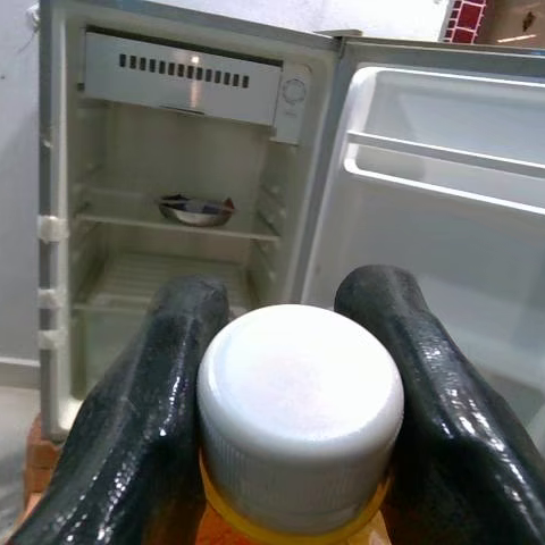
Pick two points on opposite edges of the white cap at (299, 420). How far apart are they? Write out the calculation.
Physical span: about 2.8 cm
Opposite edges: (200, 420), (402, 420)
Span in the image = 402 - 200 = 202 px
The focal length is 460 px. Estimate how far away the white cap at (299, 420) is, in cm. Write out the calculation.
Depth = focal length * physical span / span in the image = 460 * 2.8 / 202 = 6.4 cm
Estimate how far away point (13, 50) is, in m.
1.023
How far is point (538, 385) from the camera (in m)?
0.572
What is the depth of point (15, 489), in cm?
100.4
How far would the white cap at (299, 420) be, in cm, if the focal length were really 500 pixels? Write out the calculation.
Depth = focal length * physical span / span in the image = 500 * 2.8 / 202 = 6.9 cm
